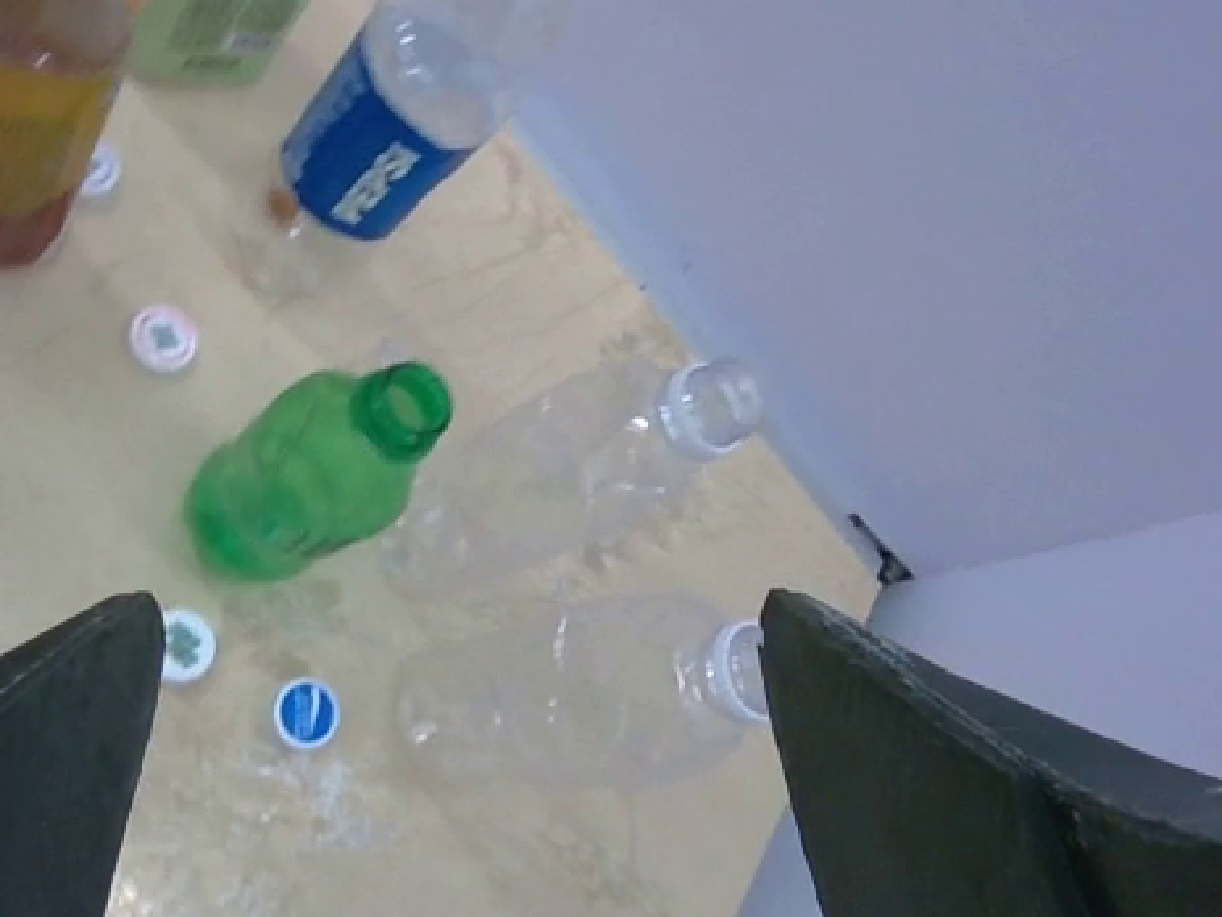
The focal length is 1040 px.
**Question:** Judging from the image, how far is the green bottle @ (317, 475) from the white cap @ (193, 644)? Reply in plain English.
**Answer:** Going straight from the green bottle @ (317, 475) to the white cap @ (193, 644) covers 11.0 cm.

**Question:** How wide must the gripper open to fit around the green bottle @ (317, 475)? Reply in plain English.
**Answer:** The real width of the green bottle @ (317, 475) is roughly 5.7 cm.

**Question:** Estimate how far from the lens the green bottle @ (317, 475) is. Reply in plain English.
**Answer:** Measured from the camera, the green bottle @ (317, 475) is 35.0 cm away.

**Question:** In this picture, how far from the camera is the white cap @ (193, 644)? Reply in plain English.
**Answer:** Looking through the camera, the white cap @ (193, 644) is about 41.5 cm away.

